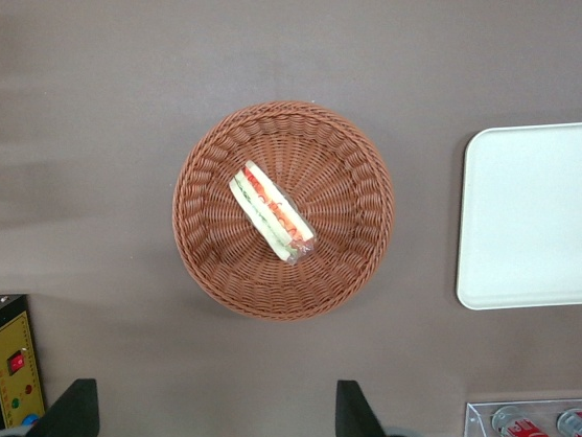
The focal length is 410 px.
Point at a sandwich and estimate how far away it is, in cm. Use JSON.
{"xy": [271, 212], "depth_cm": 49.8}
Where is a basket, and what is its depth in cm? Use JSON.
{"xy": [217, 267], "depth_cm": 58.9}
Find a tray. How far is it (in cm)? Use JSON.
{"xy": [525, 220], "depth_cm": 58.9}
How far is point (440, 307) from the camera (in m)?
0.62
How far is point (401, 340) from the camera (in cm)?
63.8
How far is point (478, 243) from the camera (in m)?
0.60
